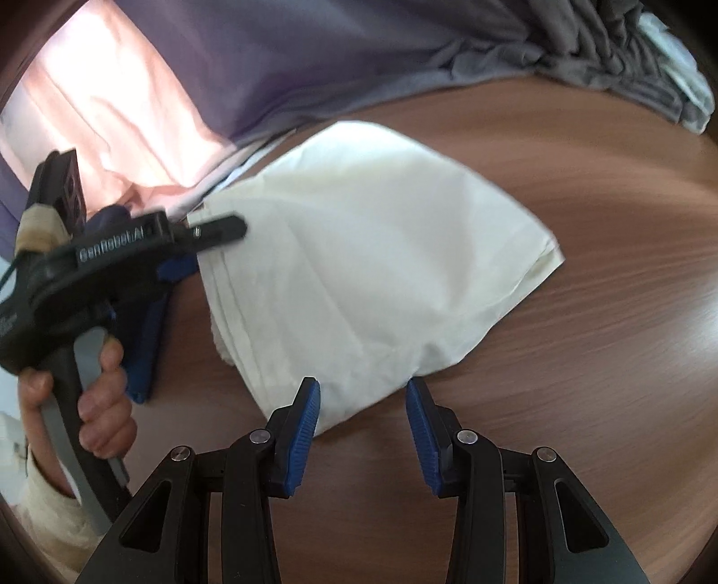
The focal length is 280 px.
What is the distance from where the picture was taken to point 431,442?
77mm

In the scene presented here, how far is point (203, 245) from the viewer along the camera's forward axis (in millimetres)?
144

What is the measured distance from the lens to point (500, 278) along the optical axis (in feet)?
0.43

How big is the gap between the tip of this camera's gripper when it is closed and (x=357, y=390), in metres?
0.009

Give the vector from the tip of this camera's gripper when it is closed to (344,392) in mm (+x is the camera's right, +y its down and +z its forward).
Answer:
(-10, 6, 8)

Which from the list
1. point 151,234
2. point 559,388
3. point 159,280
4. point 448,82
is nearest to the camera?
point 151,234

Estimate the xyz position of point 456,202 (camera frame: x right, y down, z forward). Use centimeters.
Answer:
(5.8, -6.5, 15.4)

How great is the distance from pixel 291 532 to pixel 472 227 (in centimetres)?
21.8

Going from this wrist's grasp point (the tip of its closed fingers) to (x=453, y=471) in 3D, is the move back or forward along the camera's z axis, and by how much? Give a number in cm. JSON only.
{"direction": "back", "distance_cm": 6.1}

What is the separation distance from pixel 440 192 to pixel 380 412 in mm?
136

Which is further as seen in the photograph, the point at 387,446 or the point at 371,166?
the point at 371,166

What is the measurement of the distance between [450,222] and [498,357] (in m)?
0.08

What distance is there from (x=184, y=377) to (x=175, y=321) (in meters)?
0.09

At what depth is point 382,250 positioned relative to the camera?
6.17 inches

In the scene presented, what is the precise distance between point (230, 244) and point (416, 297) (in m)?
0.12

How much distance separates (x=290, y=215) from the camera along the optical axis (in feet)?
0.58

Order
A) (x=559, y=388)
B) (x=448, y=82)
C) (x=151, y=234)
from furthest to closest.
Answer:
(x=448, y=82)
(x=559, y=388)
(x=151, y=234)

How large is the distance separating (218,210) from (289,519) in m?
0.23

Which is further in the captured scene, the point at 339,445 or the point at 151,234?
the point at 339,445

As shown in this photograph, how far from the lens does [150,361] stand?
240 mm

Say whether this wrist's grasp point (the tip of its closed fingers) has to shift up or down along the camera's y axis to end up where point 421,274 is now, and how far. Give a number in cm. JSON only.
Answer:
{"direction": "up", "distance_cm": 5.5}

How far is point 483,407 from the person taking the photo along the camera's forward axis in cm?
12.3

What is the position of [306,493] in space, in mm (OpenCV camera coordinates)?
(-33, 112, 142)

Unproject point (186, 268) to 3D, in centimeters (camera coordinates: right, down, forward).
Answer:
(-12.7, -3.0, 17.3)

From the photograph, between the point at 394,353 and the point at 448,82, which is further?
the point at 448,82

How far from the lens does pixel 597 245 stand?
0.421ft

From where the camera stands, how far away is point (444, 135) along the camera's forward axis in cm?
23.0
